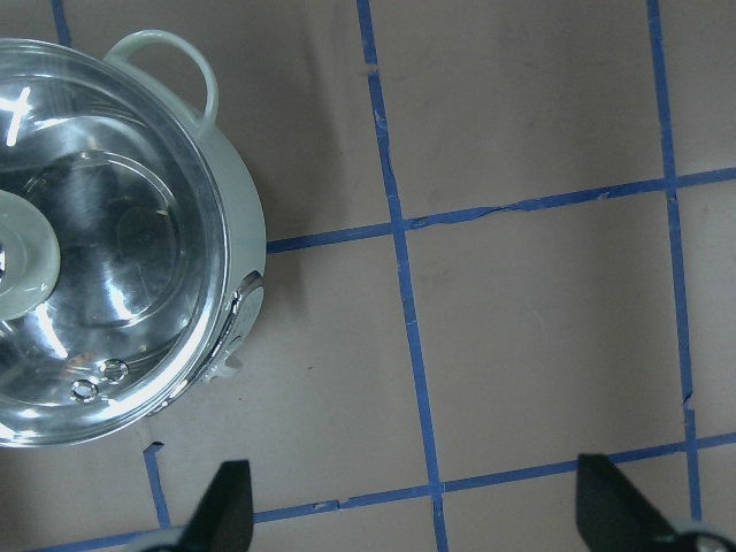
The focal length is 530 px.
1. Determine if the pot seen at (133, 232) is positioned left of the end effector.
Yes.
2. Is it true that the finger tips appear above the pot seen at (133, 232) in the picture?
No.
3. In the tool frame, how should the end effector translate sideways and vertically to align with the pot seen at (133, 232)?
It's 7.6 inches left and 2.7 inches up in the gripper's frame.
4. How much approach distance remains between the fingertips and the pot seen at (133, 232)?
About 10.0 inches along the axis.
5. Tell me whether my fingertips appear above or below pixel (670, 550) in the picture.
The fingertips appear above pixel (670, 550) in the picture.
